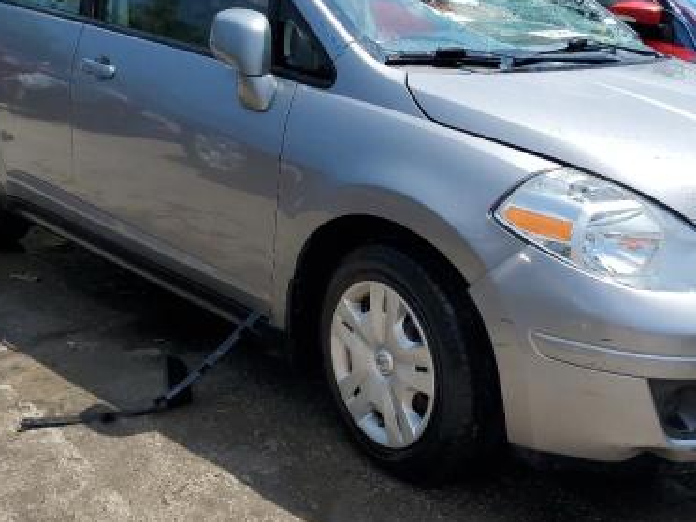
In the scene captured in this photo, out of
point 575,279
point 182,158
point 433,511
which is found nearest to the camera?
point 575,279

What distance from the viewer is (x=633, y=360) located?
241 centimetres

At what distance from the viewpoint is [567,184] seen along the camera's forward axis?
99.6 inches

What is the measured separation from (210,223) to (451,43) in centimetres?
98

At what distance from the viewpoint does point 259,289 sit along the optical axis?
10.9 ft

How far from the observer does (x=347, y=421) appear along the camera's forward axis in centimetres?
314

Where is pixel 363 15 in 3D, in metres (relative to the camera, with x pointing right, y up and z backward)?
(0.05, 0.76, -3.13)

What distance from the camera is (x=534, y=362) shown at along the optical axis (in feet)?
8.28

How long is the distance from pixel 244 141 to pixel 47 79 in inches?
50.4

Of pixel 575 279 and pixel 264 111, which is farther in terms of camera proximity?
pixel 264 111

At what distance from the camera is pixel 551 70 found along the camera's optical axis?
3.16m

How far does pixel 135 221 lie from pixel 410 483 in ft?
4.85

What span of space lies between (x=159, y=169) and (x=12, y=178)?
1.28 m

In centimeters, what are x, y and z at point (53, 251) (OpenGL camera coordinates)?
(-143, 5, -511)

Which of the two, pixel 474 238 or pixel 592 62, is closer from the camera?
pixel 474 238

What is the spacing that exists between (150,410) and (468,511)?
114cm

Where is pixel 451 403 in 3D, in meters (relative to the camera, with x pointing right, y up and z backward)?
(0.28, -0.38, -2.72)

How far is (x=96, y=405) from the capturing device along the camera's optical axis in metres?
3.54

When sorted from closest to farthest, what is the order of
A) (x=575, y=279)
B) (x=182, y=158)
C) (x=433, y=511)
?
(x=575, y=279), (x=433, y=511), (x=182, y=158)

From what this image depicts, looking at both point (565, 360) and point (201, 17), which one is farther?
point (201, 17)

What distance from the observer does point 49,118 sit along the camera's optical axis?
162 inches

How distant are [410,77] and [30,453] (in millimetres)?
1619

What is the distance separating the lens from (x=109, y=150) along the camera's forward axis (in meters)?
3.79
